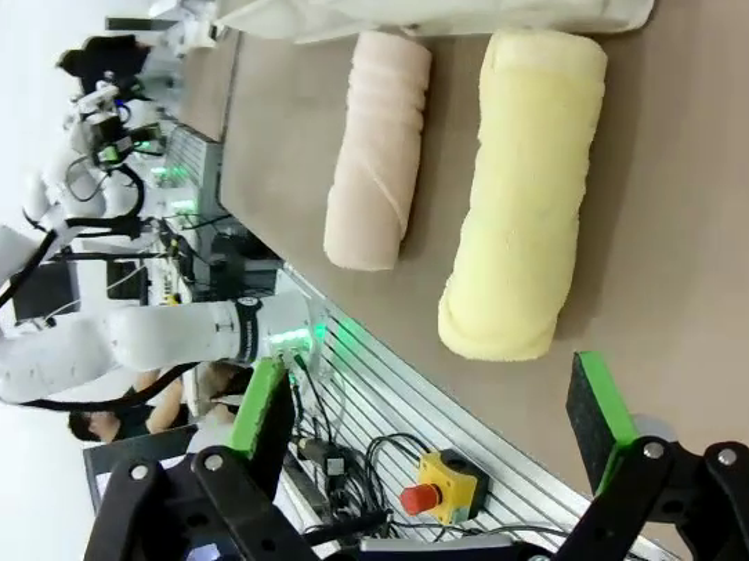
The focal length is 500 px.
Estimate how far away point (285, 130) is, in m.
0.727
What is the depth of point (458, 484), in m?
0.566
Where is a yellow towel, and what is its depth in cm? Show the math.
Position in the image: (528, 216)
Edges: (493, 360), (552, 31)
Apparent span = sqrt((552 - 493)**2 + (360 - 31)**2) = 334 px
True span ~ 20.6 cm
Depth = focal length * true span / apparent span = 500 * 20.6 / 334 = 30.8 cm
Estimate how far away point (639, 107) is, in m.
0.296
